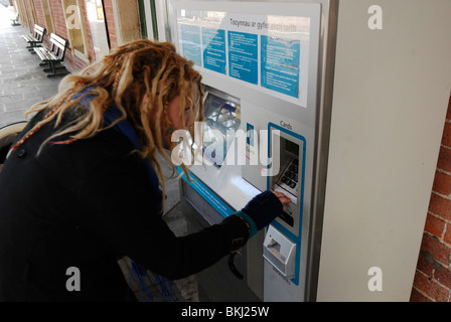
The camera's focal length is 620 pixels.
(1) I need to know which is nearer the camera, the machine screen or the blue information sign at x=281, y=64.
Solution: the blue information sign
(2) Figure out the length of the blue information sign at x=281, y=64.
Solution: approximately 0.16 metres
(3) Give your best guess for how wide the blue information sign at x=281, y=64 is.
Solution: approximately 0.11 metres
